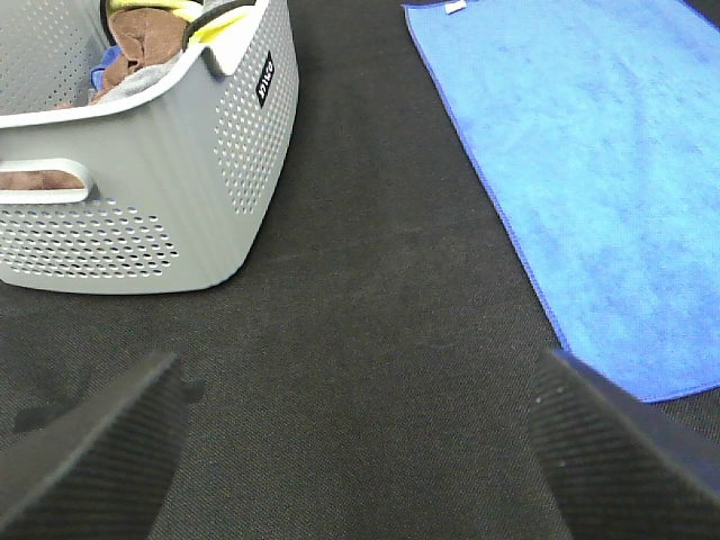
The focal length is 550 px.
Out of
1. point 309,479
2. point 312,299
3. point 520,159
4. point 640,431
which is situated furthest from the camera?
point 520,159

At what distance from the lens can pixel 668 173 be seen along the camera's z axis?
0.498m

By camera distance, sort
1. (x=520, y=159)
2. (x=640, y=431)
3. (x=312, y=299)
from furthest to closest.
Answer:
(x=520, y=159) → (x=312, y=299) → (x=640, y=431)

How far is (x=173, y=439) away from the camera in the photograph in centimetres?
11.3

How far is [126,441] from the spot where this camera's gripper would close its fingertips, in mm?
47

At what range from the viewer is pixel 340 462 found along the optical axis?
1.178 ft

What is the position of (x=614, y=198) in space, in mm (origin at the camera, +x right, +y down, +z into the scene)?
(223, -41, 485)

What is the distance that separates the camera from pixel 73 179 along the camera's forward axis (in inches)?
14.05

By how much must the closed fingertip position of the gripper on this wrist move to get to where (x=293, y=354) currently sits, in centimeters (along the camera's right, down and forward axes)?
(-4.8, 5.0, 29.3)

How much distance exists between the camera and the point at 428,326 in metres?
0.419

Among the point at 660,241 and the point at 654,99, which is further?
the point at 654,99

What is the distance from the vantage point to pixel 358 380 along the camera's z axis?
39.6cm

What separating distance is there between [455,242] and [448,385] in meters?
0.132

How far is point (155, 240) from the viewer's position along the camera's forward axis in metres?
0.398

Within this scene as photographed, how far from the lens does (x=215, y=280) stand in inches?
17.62

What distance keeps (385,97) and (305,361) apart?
32.9cm

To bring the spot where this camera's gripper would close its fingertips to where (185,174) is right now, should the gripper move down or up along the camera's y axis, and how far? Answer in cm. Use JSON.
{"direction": "up", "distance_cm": 7.8}

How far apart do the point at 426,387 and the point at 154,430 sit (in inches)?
11.94

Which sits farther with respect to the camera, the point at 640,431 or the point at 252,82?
the point at 252,82

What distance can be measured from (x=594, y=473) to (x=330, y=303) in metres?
0.352

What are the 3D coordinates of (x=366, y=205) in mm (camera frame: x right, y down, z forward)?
(8, -37, 509)

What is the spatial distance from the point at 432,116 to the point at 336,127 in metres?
0.101

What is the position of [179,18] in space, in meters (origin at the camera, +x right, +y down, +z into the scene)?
(-0.188, -0.239, 0.590)

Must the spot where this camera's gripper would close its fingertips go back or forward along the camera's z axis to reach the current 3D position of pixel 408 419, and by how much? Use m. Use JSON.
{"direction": "forward", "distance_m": 0.253}

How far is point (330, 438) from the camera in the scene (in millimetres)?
370

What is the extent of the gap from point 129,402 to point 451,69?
0.606 metres

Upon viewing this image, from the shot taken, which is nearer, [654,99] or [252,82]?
[252,82]
